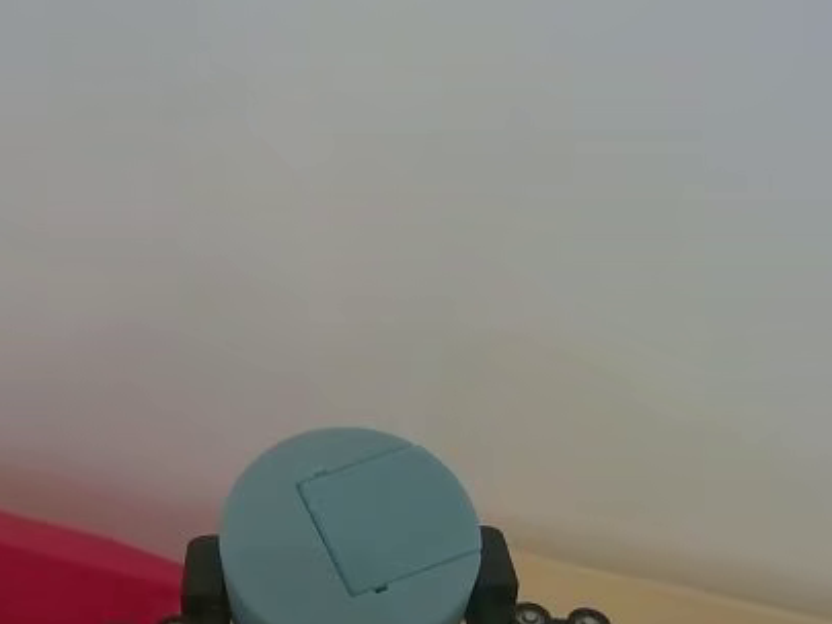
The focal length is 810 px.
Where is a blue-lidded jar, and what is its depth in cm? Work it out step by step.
Position in the image: (348, 536)
Opposite edges: (229, 587), (477, 569)
Span in the image = √((477 − 229)² + (587 − 569)²) = 249 px
Actual span ≈ 4.6 cm
Depth = focal length × actual span ÷ span in the image = 810 × 4.6 ÷ 249 = 15.0 cm
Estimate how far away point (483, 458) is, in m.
0.314
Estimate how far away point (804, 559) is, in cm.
29.9
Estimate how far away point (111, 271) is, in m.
0.307
